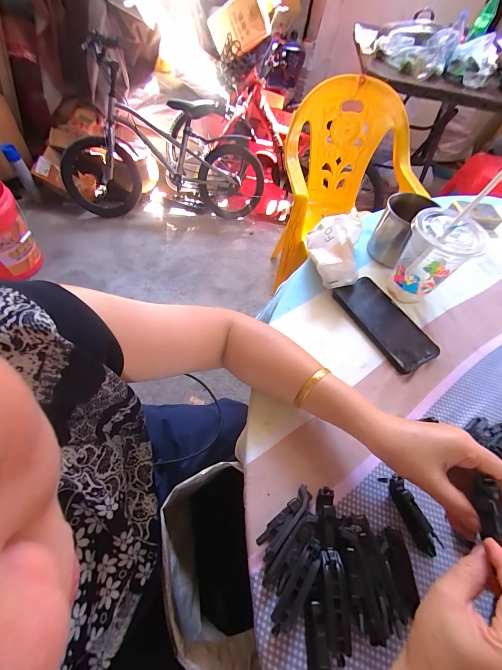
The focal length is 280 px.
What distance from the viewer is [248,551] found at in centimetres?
28.0

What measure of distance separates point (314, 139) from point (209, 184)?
0.598 metres

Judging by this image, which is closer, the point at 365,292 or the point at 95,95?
the point at 365,292

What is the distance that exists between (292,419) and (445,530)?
19.2cm

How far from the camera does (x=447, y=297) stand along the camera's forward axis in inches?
18.28

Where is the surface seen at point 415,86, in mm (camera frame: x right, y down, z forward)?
(719, -1083, 1226)

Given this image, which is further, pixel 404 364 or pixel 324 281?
pixel 324 281

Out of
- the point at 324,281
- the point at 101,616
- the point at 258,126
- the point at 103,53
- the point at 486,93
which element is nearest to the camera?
the point at 101,616

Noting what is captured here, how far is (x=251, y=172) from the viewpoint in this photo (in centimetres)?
155.3

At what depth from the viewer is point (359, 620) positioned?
0.236 metres

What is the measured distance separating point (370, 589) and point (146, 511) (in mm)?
281

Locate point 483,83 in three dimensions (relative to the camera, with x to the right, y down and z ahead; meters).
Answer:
(0.992, -1.071, 1.200)

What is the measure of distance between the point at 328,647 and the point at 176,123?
5.997 ft

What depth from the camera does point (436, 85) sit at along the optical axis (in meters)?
1.203

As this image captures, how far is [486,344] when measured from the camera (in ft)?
1.385

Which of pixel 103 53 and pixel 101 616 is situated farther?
pixel 103 53

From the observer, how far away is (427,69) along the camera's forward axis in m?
1.207

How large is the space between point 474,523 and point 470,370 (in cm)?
23.5

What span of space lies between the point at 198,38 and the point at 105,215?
37.48 inches

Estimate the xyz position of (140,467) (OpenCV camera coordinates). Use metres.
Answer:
(-0.145, 0.175, 0.370)

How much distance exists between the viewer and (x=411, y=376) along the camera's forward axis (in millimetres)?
384

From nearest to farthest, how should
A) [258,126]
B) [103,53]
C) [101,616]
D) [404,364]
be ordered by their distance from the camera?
1. [101,616]
2. [404,364]
3. [103,53]
4. [258,126]

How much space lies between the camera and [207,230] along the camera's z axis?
1.606 meters
